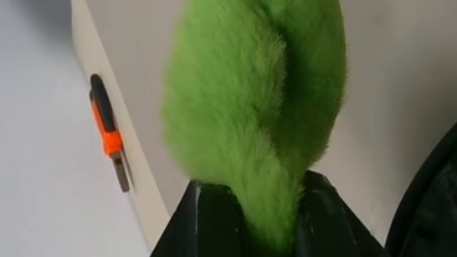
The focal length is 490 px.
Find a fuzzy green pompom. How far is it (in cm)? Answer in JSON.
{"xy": [256, 67], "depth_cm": 7.7}
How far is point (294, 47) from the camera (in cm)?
8.2
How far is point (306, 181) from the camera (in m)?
0.08
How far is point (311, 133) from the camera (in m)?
0.08
